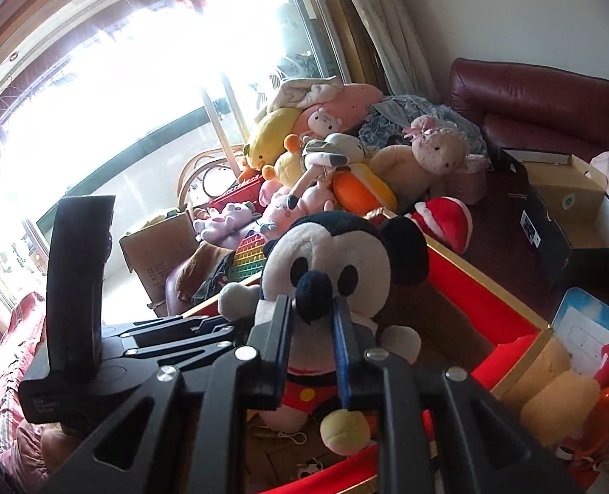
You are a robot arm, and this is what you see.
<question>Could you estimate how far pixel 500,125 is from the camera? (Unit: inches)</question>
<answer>29.7 inches</answer>
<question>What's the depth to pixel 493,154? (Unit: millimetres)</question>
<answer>802 millimetres</answer>
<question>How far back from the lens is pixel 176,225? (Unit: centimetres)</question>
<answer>96.8 centimetres</answer>
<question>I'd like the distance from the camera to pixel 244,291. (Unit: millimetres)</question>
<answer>188 millimetres</answer>
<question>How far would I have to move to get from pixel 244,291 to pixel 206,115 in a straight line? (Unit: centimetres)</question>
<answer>236.1 centimetres</answer>
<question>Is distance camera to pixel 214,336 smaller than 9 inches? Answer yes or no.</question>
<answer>Yes</answer>
